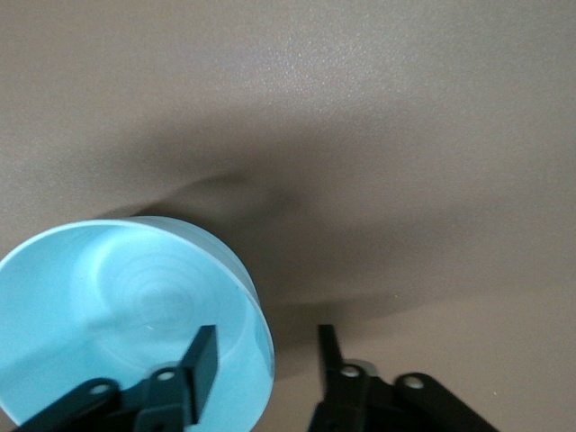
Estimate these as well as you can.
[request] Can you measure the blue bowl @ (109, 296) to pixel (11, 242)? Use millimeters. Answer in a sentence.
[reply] I get 55 millimeters.
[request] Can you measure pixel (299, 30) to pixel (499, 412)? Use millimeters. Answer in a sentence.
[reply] I get 233 millimeters.
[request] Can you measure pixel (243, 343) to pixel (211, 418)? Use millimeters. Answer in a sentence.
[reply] I get 37 millimeters.
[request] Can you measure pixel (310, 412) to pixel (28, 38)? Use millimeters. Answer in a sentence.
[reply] I get 235 millimeters.
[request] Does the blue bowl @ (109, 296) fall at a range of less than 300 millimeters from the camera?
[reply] yes
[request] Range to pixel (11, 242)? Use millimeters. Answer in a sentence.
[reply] The camera is 175 millimeters from pixel (11, 242).
